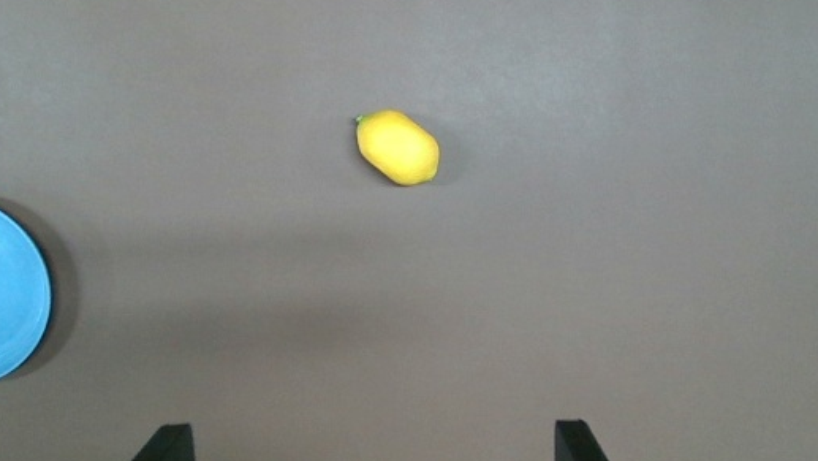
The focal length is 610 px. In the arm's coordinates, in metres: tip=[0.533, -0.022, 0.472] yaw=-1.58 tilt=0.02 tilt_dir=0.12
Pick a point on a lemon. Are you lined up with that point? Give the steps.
Lemon: at (393, 141)
Going straight down, the gripper lands at: (403, 220)
Offset right in the picture ≈ -0.008 m
Offset up in the picture ≈ 0.081 m
Picture right, in the arm's axes = (cos(yaw), sin(yaw)) = (cos(-1.58), sin(-1.58)) = (-0.009, -1.000)
Picture up, in the arm's axes = (-sin(yaw), cos(yaw)) = (1.000, -0.009)
Move = offset right × picture right + offset up × picture up = -0.008 × (-0.009, -1.000) + 0.081 × (1.000, -0.009) = (0.081, 0.007) m
New position = tip + move = (0.533, -0.022) + (0.081, 0.007) = (0.614, -0.015) m
Distance to move = √(0.081² + 0.007²) = 0.081 m
Lined up (within 0.02 m)? 0.081 ≥ 0.02, so no
